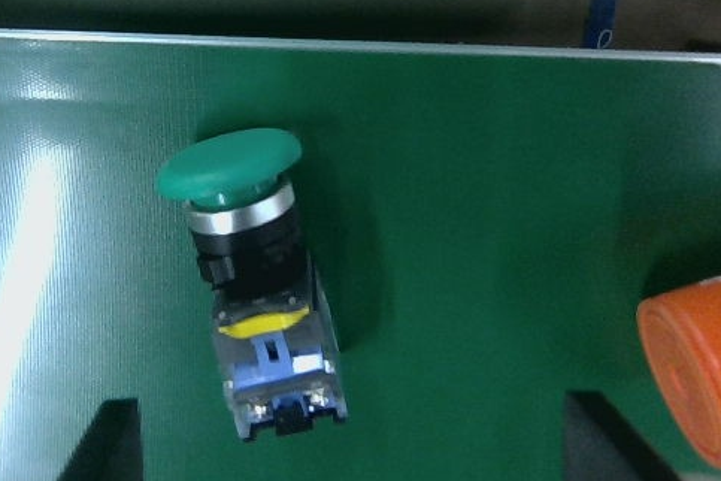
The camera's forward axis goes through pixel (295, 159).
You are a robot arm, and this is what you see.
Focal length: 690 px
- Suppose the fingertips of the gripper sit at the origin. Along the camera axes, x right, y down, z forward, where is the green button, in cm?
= -2.9, -5.5, 1.5
